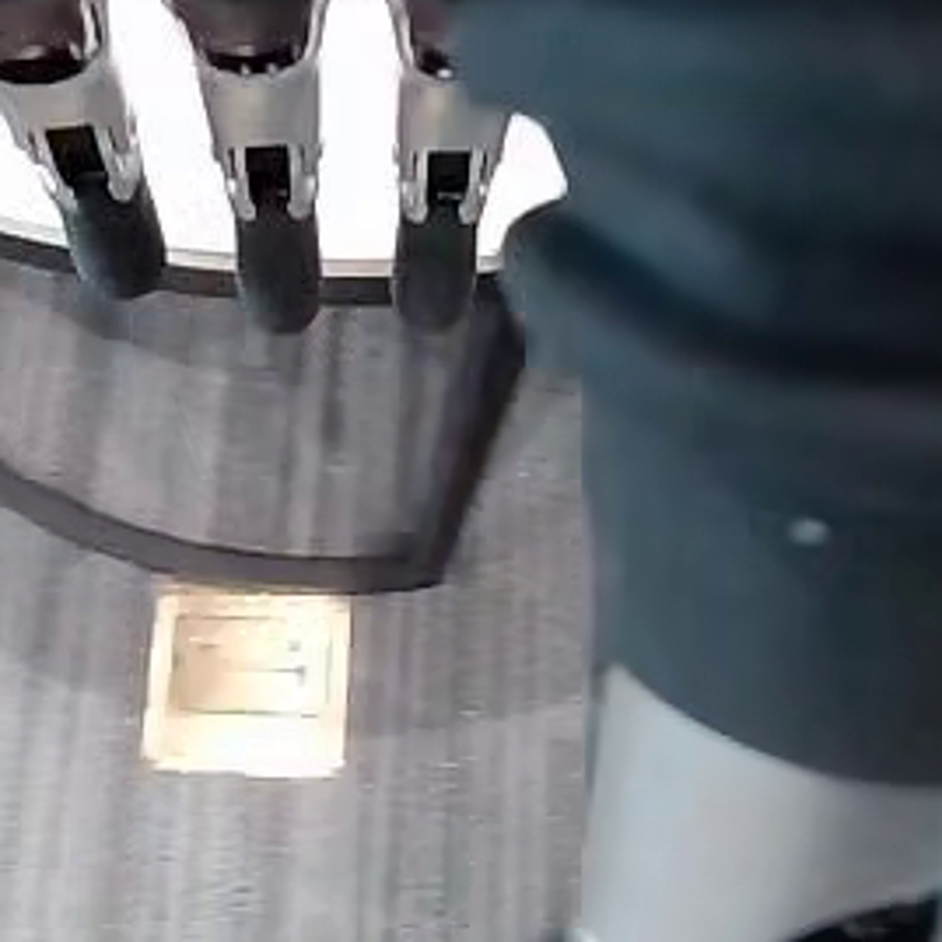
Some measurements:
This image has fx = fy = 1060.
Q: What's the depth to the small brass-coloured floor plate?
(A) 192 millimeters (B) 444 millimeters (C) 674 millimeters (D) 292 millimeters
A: C
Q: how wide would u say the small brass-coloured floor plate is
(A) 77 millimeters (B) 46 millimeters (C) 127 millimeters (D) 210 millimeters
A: C
